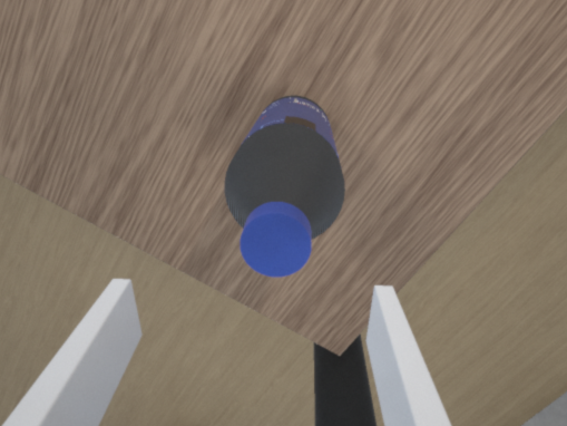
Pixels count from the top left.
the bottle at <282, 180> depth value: 7.4 inches.
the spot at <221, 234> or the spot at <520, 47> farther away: The spot at <221, 234>.
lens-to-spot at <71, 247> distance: 54.1 inches.
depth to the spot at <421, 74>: 13.5 inches.
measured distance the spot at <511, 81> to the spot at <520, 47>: 1.1 inches.
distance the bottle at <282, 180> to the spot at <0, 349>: 74.0 inches.
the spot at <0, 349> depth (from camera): 62.2 inches.
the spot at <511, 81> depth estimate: 13.4 inches.
